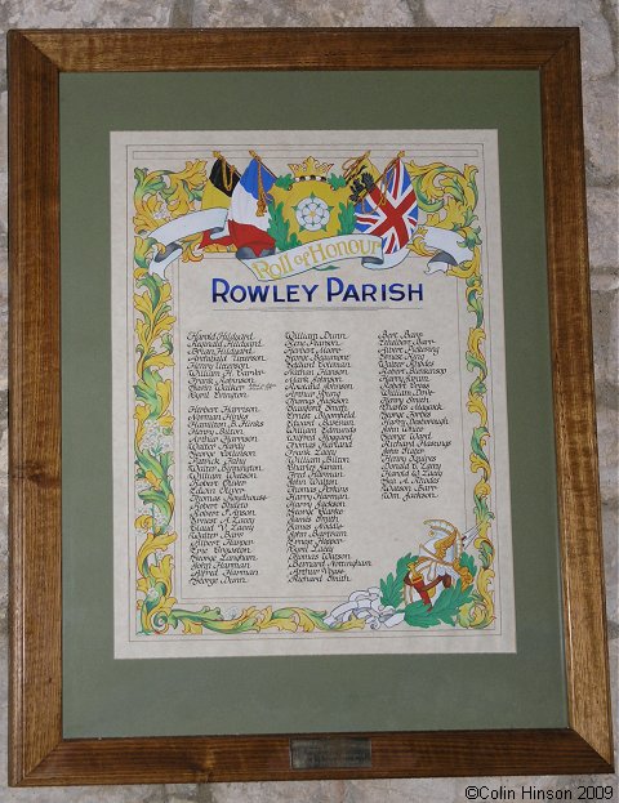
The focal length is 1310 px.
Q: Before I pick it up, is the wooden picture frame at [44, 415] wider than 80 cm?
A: No
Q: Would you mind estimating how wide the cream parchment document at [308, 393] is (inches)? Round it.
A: 17 in
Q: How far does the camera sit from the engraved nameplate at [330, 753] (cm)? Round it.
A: 138 cm
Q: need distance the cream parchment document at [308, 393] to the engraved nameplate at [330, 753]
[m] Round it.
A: 0.38 m
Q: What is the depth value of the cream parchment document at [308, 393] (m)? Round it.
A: 1.42 m
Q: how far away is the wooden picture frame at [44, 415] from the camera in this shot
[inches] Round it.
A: 55 in
